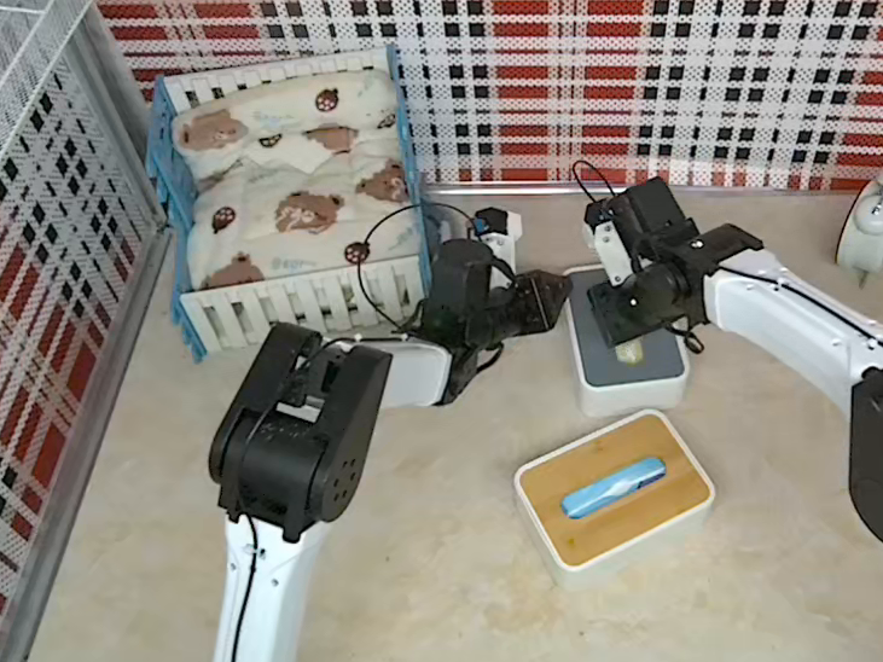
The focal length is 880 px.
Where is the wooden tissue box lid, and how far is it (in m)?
(588, 497), 0.898 m
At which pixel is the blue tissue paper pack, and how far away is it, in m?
(590, 498), 0.898 m
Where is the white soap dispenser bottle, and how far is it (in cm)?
(877, 224), 105.2 cm
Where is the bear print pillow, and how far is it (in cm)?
(307, 174), 114.5 cm
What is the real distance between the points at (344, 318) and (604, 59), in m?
0.464
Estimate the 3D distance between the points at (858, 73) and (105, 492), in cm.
102.9
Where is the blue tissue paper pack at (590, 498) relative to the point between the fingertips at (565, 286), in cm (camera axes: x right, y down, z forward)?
2.0, 21.3, -16.4
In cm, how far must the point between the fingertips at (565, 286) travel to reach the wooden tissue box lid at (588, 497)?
26.8
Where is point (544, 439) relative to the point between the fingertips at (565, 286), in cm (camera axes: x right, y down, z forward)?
-2.6, 17.0, -6.9
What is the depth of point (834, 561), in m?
0.911
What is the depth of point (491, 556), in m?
0.914
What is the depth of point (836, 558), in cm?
90.8
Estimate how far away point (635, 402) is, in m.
0.997
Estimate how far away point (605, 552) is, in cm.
84.4
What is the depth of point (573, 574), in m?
0.857
